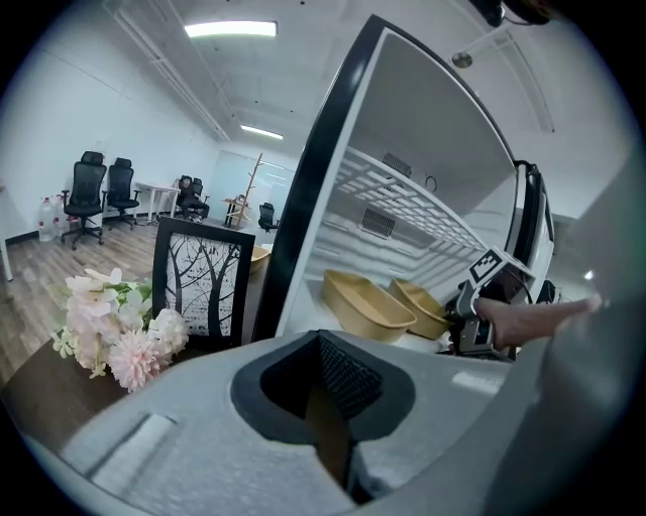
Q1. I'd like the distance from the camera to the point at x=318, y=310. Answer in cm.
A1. The point at x=318, y=310 sits about 23.7 centimetres away.

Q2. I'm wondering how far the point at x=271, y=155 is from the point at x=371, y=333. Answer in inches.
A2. I'd say 205.8 inches.

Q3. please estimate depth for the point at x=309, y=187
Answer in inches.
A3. About 4.2 inches from the camera.

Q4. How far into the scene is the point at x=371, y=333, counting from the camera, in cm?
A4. Estimated at 17.9 centimetres.

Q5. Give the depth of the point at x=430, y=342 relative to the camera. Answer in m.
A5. The depth is 0.233 metres.

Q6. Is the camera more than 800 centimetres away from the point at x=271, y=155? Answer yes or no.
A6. No.

